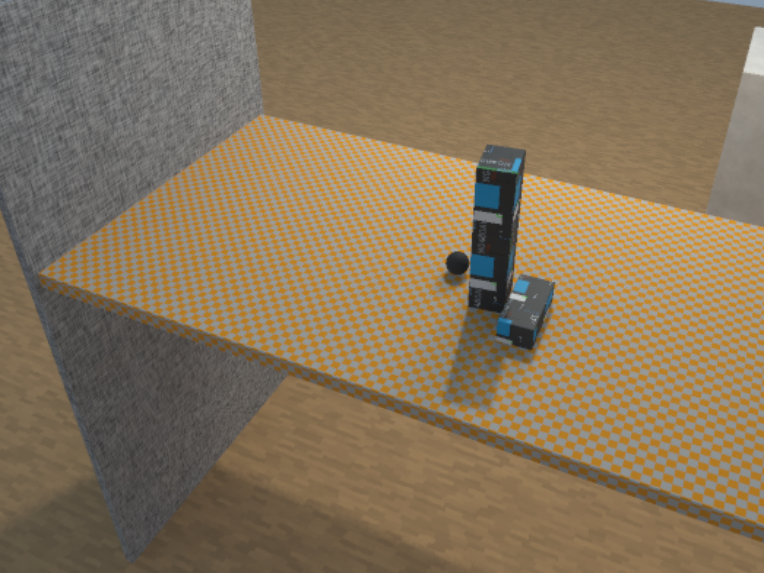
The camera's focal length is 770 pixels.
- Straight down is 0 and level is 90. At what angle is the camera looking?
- 51°.
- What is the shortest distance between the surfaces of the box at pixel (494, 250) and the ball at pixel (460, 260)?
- 0.8 in.
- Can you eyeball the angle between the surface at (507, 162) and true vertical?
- 90°.
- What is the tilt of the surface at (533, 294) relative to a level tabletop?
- 0°.
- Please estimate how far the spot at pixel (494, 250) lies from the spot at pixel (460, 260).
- 5.1 in.
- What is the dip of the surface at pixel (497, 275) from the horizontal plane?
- 90°.
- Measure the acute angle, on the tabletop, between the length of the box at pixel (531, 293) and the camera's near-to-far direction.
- 25°.
